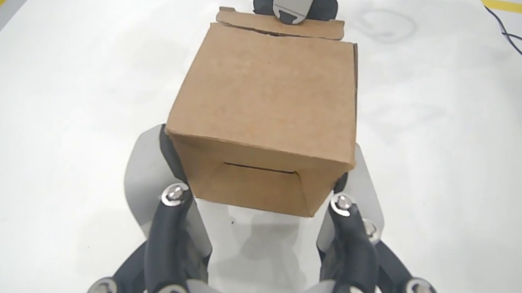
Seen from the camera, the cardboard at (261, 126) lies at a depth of 0.093 metres.
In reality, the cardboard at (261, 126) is 0.075 metres wide.
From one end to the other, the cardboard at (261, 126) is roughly 0.115 metres.
